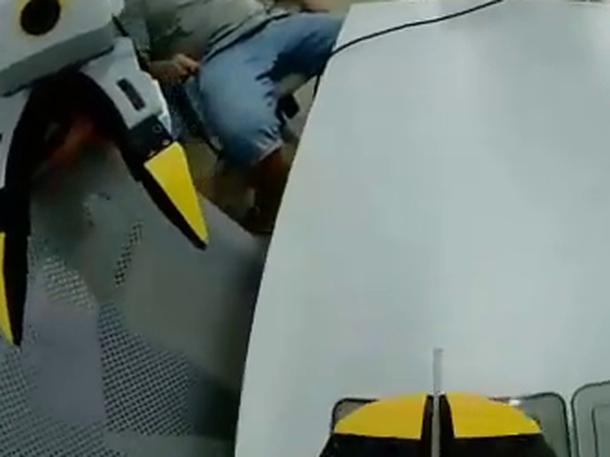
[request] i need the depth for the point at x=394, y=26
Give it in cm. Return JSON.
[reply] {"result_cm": 50.4}
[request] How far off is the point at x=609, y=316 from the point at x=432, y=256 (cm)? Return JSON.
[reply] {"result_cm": 13.5}
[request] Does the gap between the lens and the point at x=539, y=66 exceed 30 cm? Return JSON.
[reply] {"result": true}
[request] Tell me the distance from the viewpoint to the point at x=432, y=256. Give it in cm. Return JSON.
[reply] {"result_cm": 26.7}
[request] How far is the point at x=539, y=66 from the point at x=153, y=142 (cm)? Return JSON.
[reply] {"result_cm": 42.3}
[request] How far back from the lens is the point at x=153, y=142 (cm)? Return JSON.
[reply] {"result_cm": 17.6}
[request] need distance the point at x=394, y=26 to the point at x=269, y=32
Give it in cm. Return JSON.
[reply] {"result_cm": 66.2}
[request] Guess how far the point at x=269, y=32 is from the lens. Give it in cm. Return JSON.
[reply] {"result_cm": 105.0}
